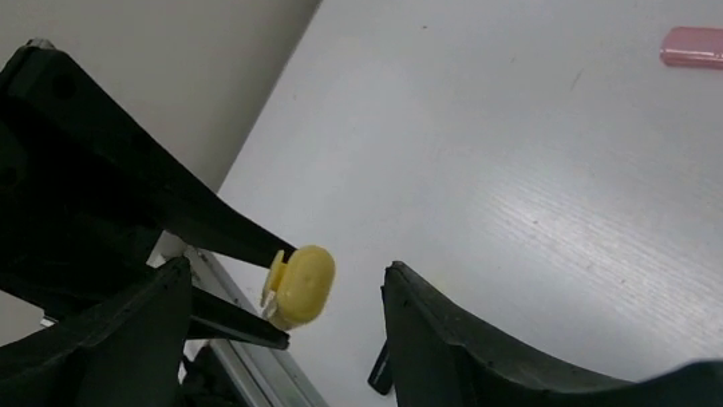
Sideways move to line up with the pink eraser, please. Answer in inches.
Answer:
11.0 inches right
distance from camera to the pink eraser? Answer in inches.
Answer:
about 14.8 inches
